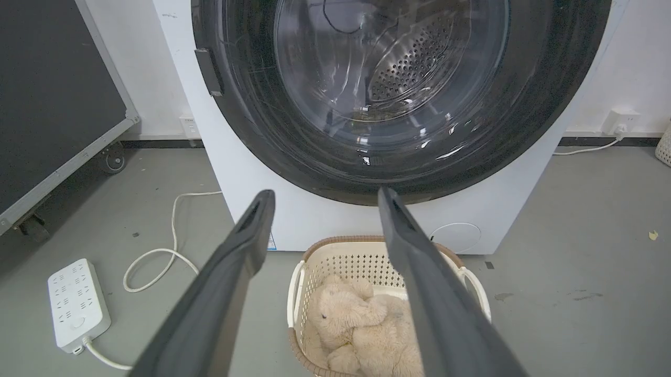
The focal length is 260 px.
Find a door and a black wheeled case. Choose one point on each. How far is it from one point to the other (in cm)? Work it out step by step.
Door: pixel (262, 130), depth ≈ 38.8 cm
Black wheeled case: pixel (52, 93), depth ≈ 70.6 cm
Difference in the image plane ≈ 74.3 cm
Depth difference = 70.6 - 38.8 = 31.8 cm
Straight-line distance = sqrt(difference in the image plane^2 + depth difference^2) = sqrt(74.3^2 + 31.8^2) = 80.8 cm
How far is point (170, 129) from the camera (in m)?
1.08
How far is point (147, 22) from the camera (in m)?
0.81
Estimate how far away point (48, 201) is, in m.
0.89
